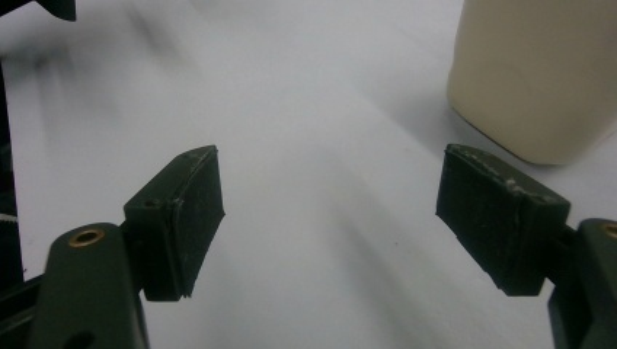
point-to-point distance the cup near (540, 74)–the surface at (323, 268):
131 mm
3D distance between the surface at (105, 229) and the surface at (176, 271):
18 mm
